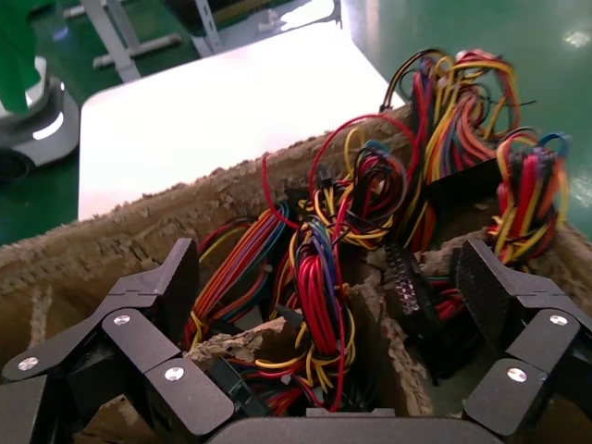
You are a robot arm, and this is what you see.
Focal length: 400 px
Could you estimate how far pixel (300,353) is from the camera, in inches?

roughly 8.3 inches

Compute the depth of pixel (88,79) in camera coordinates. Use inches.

roughly 85.3 inches

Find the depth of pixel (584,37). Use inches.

roughly 63.0 inches

